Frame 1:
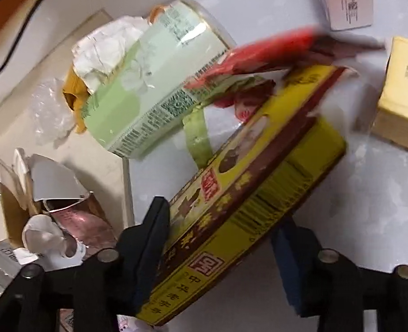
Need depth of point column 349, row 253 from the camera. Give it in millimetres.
125 millimetres
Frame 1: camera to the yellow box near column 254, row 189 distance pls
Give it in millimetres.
91 millimetres
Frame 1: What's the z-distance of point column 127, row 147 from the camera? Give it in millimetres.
179 millimetres
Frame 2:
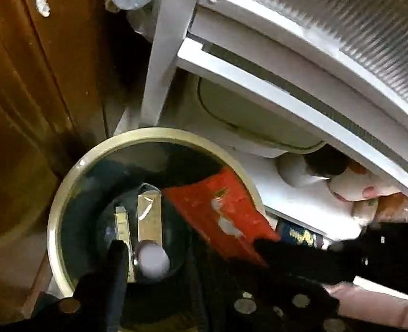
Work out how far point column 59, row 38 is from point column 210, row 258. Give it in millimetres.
132 millimetres
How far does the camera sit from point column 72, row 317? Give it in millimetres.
65 millimetres
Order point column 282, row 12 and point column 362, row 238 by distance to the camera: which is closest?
point column 282, row 12
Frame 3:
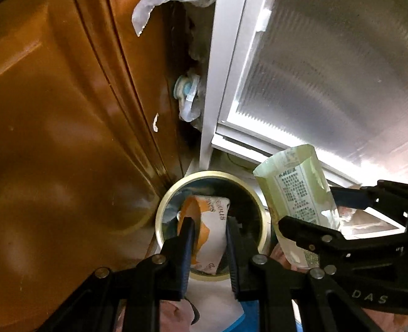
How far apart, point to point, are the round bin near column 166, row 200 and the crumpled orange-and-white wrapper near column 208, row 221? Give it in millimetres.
292 millimetres
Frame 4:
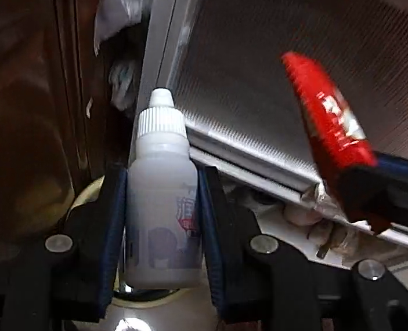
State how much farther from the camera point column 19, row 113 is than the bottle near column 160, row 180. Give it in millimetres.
129 millimetres
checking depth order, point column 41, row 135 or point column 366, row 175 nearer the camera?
point column 366, row 175
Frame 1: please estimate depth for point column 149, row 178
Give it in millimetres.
200 millimetres
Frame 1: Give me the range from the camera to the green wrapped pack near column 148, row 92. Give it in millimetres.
158 millimetres
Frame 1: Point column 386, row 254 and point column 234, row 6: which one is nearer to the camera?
point column 386, row 254
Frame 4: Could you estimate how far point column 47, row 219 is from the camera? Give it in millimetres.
473 millimetres
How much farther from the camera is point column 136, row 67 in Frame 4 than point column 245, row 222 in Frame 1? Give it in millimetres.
300 millimetres
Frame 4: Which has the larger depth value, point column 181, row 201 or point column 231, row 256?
point column 181, row 201
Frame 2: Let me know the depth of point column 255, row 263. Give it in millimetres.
143 millimetres
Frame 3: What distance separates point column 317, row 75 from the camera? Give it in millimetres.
124 millimetres
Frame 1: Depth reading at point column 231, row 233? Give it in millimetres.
98 millimetres
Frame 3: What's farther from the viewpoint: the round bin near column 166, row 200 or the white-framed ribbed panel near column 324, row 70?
the round bin
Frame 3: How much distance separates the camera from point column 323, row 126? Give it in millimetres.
171 millimetres
